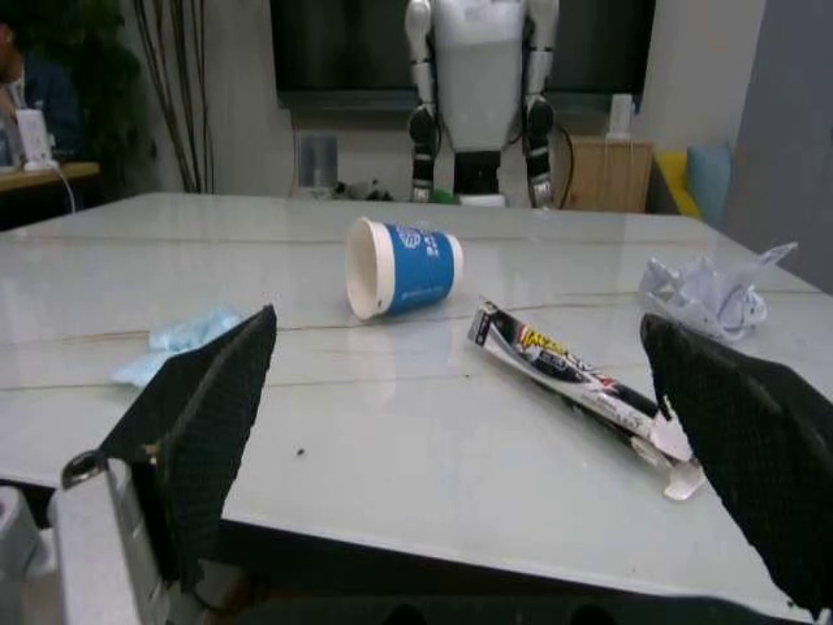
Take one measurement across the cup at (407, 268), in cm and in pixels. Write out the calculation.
Real size ≈ 13.4 cm
Opposite edges: (346, 268), (462, 268)
Size in pixels = 462 - 346 = 116 px
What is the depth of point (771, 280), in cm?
55.8
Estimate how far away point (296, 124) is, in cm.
255.7
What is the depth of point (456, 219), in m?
0.838
